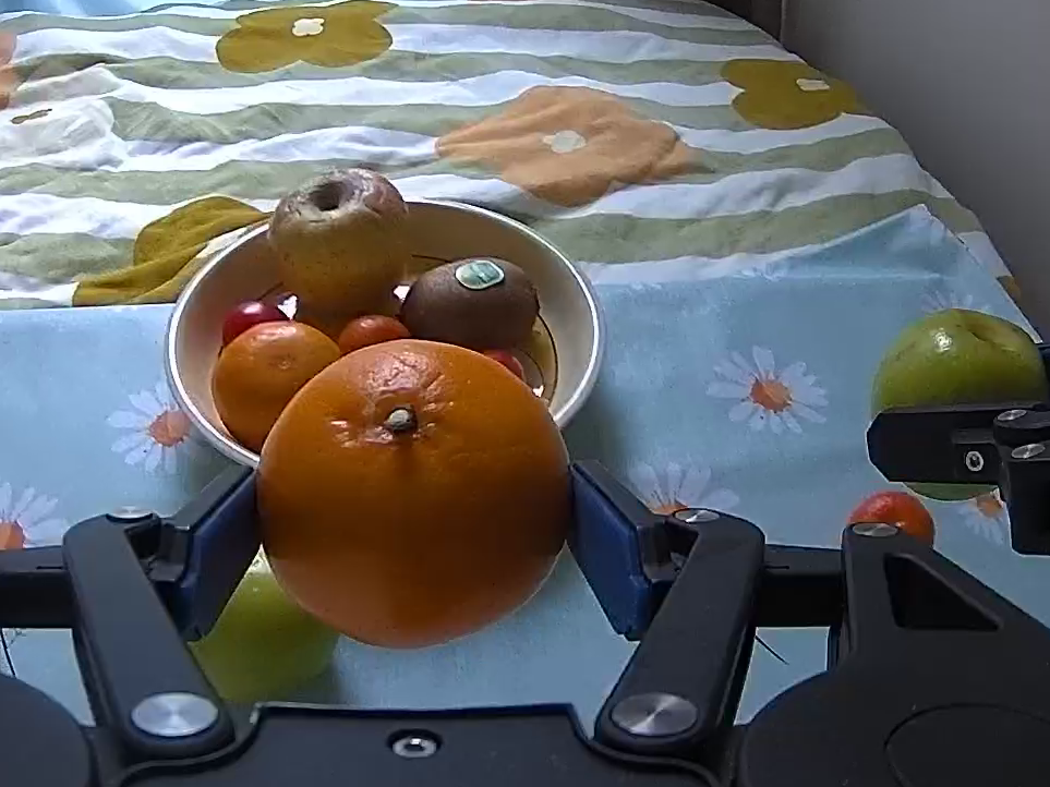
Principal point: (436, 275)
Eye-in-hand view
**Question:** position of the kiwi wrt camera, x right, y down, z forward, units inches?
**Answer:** (1.2, 0.2, 14.5)

